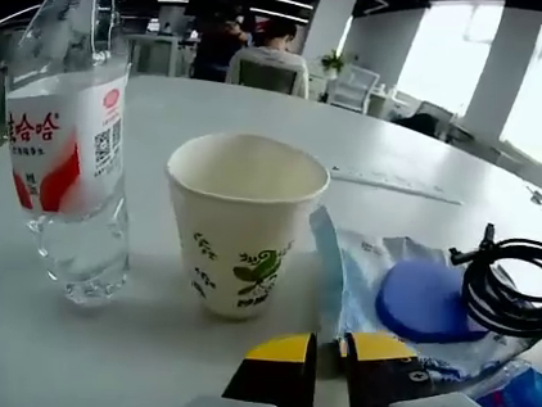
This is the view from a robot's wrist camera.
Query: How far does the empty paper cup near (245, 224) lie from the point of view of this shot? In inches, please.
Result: 3.8 inches.
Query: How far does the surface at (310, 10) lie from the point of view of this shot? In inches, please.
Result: 182.9 inches.
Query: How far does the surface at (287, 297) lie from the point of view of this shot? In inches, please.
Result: 6.2 inches.
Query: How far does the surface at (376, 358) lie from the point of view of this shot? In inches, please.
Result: 3.1 inches.
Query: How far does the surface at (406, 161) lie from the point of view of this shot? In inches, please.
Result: 19.2 inches.
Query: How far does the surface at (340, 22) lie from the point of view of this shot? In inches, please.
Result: 174.4 inches.
